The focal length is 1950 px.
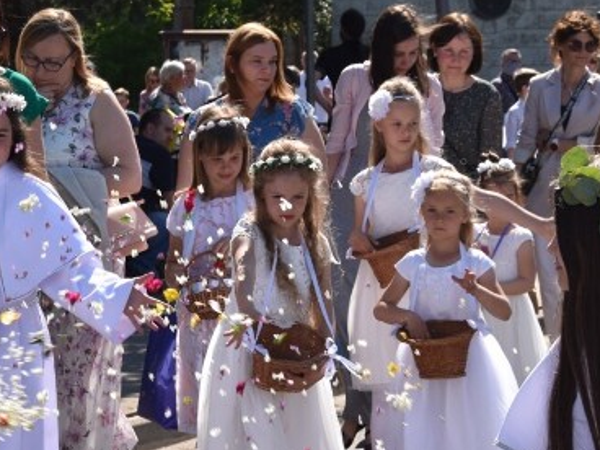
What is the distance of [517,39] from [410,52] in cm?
3684

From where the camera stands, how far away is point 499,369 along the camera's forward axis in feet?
27.7

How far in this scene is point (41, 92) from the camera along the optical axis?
8.54m

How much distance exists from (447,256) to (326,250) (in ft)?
2.30

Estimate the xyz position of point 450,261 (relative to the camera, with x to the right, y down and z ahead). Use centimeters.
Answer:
(66, 16, 847)

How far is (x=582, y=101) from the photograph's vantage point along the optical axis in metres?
11.8

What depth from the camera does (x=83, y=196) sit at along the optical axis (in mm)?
8417

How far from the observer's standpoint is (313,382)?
7510mm

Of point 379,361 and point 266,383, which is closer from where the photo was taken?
point 266,383

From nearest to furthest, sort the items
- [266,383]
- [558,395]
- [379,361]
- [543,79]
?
[558,395]
[266,383]
[379,361]
[543,79]

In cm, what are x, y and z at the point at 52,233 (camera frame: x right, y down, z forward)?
(-87, 3, 682)

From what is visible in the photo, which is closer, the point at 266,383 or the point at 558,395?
the point at 558,395

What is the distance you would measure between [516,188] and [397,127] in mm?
1006

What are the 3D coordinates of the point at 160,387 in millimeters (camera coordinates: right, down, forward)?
(-669, 779, 9359)

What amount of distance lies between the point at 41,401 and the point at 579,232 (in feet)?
9.87

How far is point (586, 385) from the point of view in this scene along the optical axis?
405cm

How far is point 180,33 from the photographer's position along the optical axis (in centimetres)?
2099

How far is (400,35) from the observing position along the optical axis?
400 inches

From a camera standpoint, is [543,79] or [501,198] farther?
[543,79]

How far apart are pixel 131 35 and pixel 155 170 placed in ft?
74.2

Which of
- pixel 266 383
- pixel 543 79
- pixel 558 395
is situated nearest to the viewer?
pixel 558 395

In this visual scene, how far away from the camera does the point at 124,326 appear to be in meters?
6.64

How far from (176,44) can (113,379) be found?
1305 cm
